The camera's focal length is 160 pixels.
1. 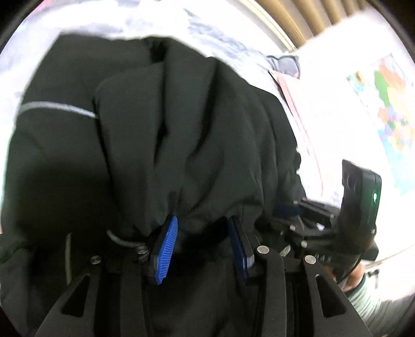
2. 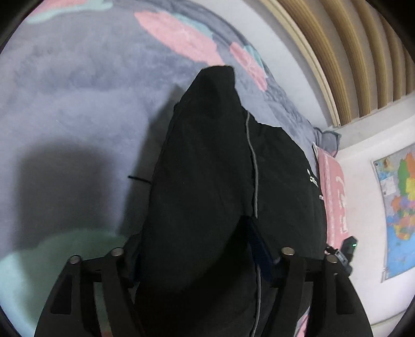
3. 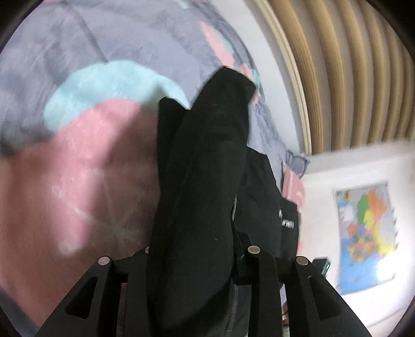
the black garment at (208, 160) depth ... 4 in
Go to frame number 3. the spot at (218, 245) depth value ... 3 in
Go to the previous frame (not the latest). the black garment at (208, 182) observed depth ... 4 in
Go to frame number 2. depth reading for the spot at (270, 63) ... 23 in
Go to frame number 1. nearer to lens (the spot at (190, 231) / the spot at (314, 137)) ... the spot at (190, 231)
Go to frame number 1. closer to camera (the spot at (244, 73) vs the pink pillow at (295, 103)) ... the spot at (244, 73)
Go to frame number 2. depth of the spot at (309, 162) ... 27 in
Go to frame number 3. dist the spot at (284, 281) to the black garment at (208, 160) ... 3 in
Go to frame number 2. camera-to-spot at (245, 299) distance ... 3 in
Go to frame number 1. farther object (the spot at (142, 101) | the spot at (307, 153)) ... the spot at (307, 153)
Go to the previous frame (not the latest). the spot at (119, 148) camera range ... 5 in
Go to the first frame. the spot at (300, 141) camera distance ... 23 in
